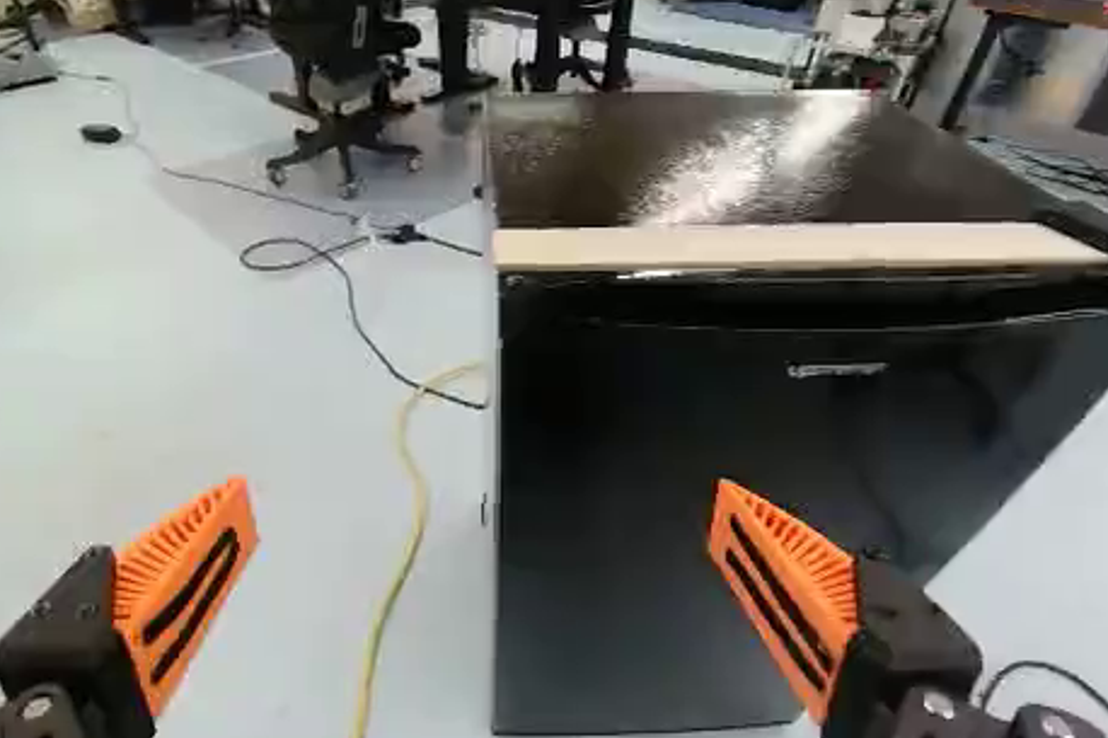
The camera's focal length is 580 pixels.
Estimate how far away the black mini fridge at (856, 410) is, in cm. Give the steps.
Real size ≈ 45.7 cm
Endpoints: (493, 414), (1086, 409)
Size in pixels = √((1086 - 493)² + (414 - 409)²) = 593 px
Distance from the camera = focal length × real size / size in pixels = 580 × 45.7 / 593 = 44.7 cm
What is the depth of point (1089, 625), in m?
0.99
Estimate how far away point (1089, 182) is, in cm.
250.3
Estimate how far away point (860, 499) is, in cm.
49.8
